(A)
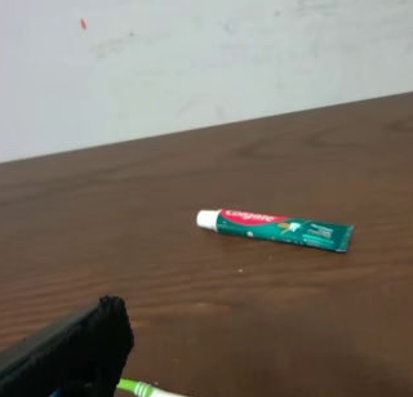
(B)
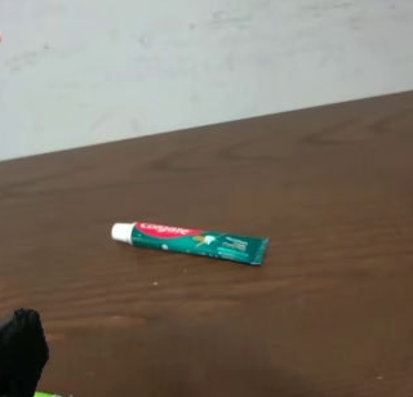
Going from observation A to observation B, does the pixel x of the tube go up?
no

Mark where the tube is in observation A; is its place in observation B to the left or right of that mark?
left

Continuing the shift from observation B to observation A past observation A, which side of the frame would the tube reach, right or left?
right

